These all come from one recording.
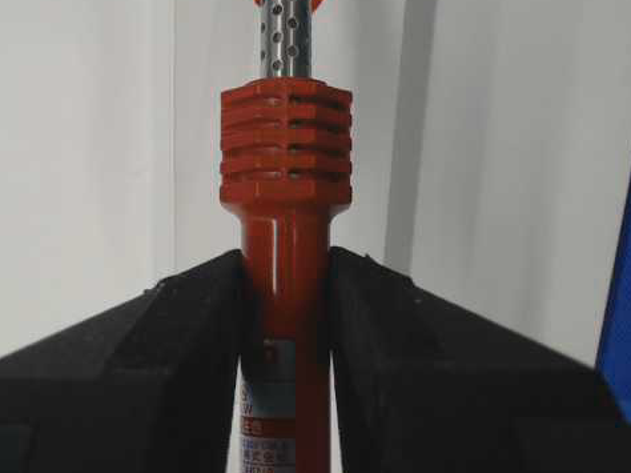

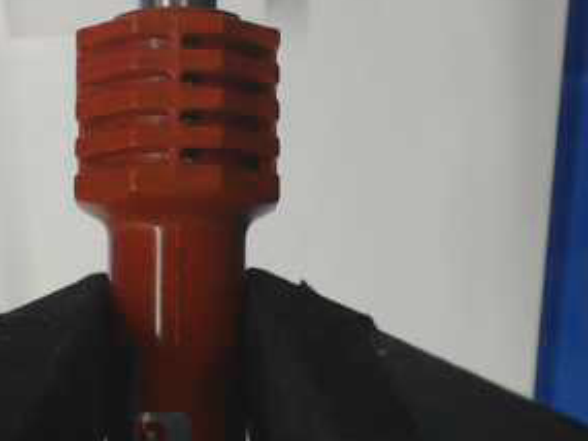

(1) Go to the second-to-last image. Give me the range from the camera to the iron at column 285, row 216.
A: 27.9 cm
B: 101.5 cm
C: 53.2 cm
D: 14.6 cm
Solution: D
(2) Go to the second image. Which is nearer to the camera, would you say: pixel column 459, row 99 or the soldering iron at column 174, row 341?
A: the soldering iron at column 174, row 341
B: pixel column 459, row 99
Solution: A
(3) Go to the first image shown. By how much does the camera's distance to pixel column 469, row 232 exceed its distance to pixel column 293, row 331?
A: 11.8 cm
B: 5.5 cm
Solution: A
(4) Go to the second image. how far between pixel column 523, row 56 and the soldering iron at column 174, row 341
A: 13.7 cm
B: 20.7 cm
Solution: B
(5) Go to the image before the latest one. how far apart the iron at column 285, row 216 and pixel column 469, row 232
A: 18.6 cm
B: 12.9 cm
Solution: B
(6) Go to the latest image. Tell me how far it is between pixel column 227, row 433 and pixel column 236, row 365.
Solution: 0.8 cm
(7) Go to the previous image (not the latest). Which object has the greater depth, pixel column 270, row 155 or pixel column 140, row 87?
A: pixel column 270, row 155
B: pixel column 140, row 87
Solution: B
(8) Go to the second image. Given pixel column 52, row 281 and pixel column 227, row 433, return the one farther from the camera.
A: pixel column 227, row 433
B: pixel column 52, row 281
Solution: B
